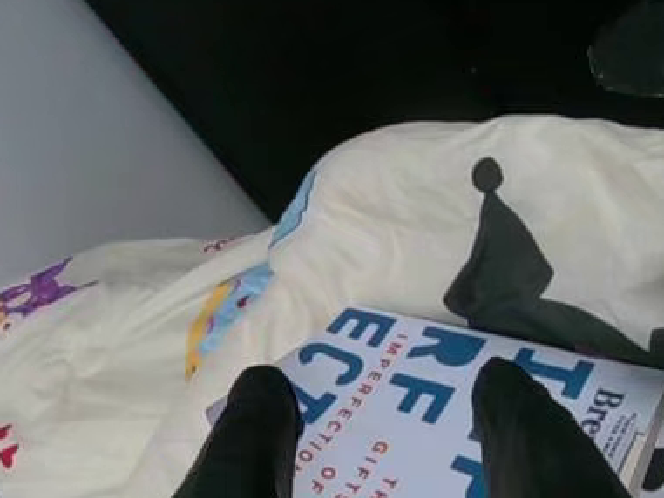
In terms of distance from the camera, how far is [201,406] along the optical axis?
0.400 meters

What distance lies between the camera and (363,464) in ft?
1.092

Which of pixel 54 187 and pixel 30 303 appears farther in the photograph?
pixel 54 187

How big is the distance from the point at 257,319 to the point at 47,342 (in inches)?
11.01

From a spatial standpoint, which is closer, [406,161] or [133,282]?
[406,161]

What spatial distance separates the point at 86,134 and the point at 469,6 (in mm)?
512

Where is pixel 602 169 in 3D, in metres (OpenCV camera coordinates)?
(0.130, -0.038, 0.345)

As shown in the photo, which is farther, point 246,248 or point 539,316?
point 246,248

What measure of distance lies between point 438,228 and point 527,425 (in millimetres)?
328

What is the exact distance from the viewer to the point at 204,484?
0.242 feet

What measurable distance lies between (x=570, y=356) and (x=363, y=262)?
0.463ft

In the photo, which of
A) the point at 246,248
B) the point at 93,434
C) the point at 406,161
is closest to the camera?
the point at 406,161

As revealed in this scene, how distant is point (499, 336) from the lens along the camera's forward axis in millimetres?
368

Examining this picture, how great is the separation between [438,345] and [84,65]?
755mm

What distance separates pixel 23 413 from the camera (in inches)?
22.42

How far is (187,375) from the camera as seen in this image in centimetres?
51.4

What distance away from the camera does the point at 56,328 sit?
2.090 feet

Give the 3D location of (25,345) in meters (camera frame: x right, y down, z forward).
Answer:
(-0.278, 0.088, 0.633)

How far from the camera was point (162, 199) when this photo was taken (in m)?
1.025

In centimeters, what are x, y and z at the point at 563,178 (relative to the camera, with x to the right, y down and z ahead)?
(11.6, -3.5, 35.7)

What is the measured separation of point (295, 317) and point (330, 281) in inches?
1.25

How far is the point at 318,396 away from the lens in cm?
37.2

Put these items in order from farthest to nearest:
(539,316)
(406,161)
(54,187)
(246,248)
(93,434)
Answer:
(54,187), (246,248), (93,434), (406,161), (539,316)
